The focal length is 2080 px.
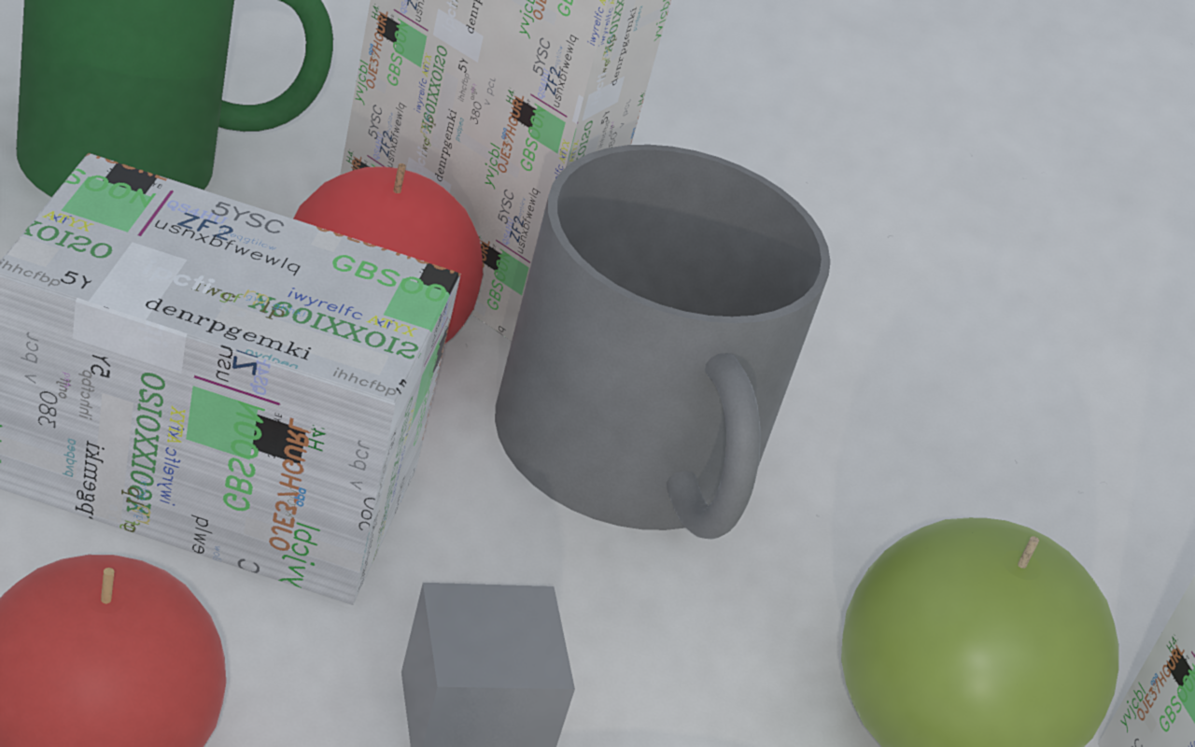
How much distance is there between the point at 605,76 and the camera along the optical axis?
0.664 m

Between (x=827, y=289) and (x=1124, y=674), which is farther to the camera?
(x=827, y=289)

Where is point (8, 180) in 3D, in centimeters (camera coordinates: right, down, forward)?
(-20.7, -6.8, 73.4)

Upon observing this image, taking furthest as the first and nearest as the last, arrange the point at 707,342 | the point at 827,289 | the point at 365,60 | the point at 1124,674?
the point at 827,289, the point at 365,60, the point at 1124,674, the point at 707,342

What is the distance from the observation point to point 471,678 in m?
0.555

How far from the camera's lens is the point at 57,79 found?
0.702 m

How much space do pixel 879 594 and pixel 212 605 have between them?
0.192 m

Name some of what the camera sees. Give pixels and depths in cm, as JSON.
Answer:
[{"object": "block", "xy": [486, 667], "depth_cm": 55.9}]

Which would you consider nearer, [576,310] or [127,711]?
[127,711]

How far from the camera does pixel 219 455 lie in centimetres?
59.2

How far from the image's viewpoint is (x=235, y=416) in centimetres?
58.1

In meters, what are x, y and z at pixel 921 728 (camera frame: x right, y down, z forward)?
(0.090, 0.099, 0.578)

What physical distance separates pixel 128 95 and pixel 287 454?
7.01 inches

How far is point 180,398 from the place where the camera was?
0.582m

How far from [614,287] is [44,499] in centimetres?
18.1

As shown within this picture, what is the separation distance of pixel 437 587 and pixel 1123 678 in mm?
233

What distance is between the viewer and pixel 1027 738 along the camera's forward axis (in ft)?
1.880

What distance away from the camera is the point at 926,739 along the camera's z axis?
0.579 m
